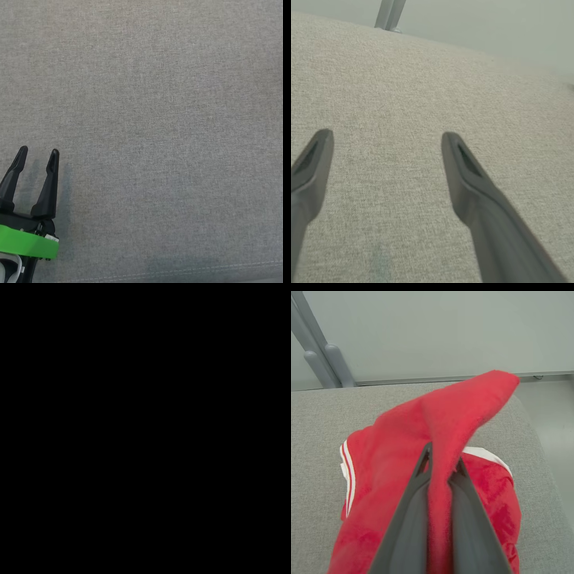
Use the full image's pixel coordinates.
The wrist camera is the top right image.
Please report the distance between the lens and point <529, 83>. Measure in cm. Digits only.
40.8
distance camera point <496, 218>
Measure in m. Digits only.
0.075
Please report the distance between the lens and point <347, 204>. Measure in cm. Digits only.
15.3
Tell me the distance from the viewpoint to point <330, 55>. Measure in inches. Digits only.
9.7
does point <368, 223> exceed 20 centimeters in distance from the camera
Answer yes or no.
no
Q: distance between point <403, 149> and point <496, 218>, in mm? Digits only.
132
